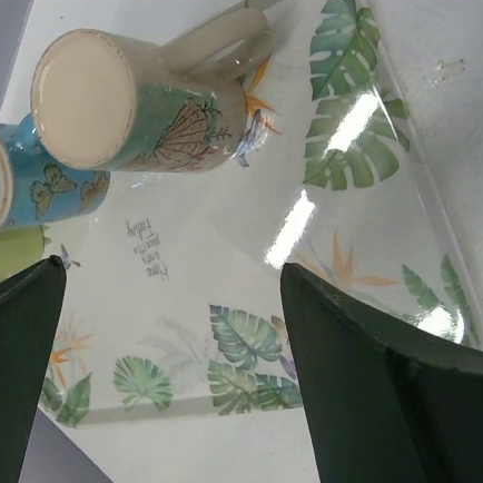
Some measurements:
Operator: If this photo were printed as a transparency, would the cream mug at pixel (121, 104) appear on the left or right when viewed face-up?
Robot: left
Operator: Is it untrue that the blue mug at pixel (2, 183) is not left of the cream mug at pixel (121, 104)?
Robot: yes
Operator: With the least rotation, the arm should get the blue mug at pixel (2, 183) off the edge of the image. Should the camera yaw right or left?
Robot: right
